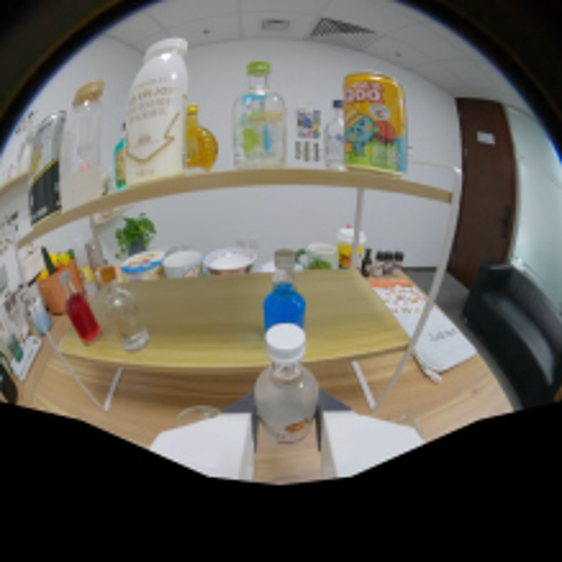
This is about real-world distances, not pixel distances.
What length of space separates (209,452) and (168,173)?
0.165 m

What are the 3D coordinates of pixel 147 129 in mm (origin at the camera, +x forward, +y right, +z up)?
(107, -93, 107)

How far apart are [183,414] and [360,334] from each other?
0.206 m

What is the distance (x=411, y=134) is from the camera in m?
1.590

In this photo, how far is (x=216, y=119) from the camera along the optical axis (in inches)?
57.41

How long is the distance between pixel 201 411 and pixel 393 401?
1.009ft

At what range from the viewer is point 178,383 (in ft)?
1.131

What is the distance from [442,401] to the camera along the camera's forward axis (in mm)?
280

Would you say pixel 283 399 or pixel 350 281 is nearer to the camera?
pixel 283 399

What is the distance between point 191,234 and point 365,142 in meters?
2.045

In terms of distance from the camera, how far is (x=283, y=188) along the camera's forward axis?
183.2 cm

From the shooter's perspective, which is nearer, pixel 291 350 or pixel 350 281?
pixel 291 350

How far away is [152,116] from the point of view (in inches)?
4.06

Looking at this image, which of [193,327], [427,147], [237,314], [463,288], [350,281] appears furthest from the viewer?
[463,288]

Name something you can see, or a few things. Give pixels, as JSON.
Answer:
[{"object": "white-capped clear bottle", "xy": [286, 386]}]

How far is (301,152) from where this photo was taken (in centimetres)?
167.9

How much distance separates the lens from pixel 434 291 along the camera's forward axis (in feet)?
0.590

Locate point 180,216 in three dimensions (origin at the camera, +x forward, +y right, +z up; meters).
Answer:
(1.846, -0.911, 0.588)
